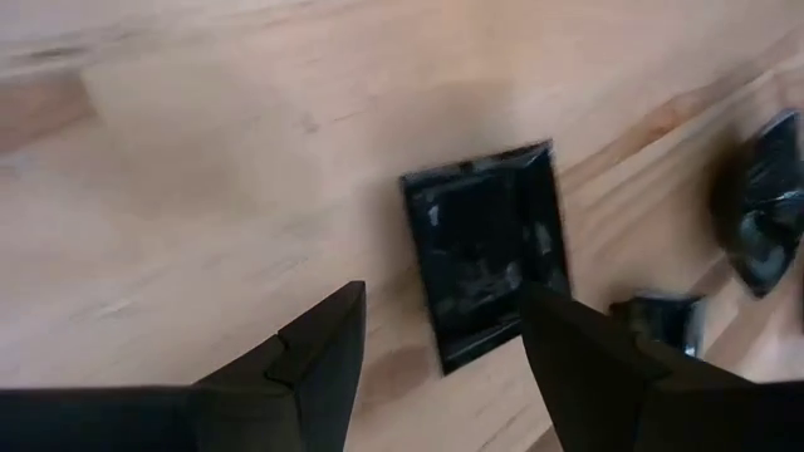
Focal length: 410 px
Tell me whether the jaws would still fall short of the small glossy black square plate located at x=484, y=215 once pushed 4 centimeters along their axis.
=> nope
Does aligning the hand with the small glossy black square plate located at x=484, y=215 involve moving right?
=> yep
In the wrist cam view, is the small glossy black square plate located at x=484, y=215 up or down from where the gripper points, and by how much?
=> 1.3 centimeters up
